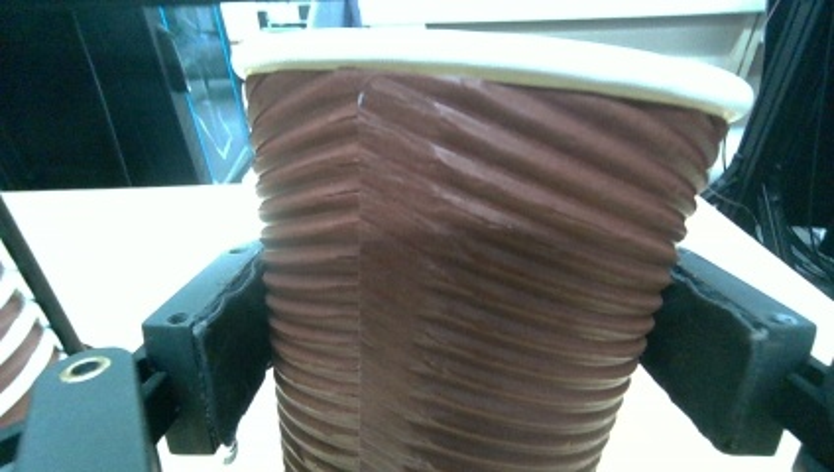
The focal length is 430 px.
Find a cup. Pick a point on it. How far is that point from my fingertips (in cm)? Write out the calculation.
Where the fingertips would meet: at (449, 260), depth: about 11.2 cm
Cup: at (473, 286), depth: about 6.0 cm
Forward = object depth - fingertip depth = 6.0 - 11.2 = -5.2 cm
Right of the fingertips: about -0.1 cm
Down from the fingertips: about 0.1 cm
Distance = sqrt(forward^2 + right^2 + down^2) = sqrt((-5.2)^2 + (-0.1)^2 + 0.1^2) = 5.2 cm
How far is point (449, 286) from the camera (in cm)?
6.0
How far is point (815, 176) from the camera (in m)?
1.037
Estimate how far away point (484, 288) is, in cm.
6.1
